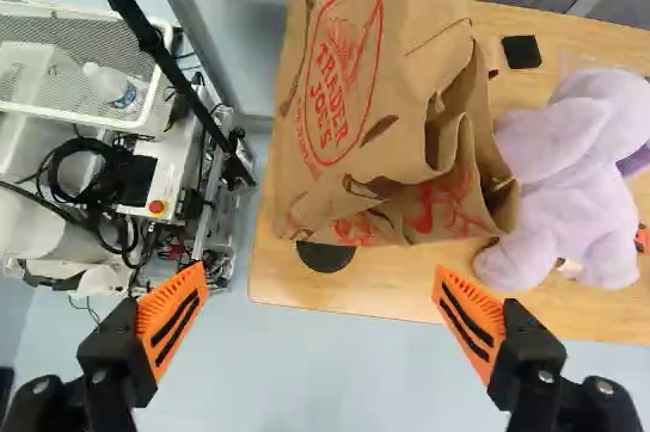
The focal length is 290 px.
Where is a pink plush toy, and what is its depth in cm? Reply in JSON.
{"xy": [603, 128], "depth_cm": 31.9}
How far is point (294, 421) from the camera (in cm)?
101.9
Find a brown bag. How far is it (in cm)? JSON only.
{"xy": [386, 155], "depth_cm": 14.9}
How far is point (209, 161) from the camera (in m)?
0.776
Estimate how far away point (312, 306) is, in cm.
43.0
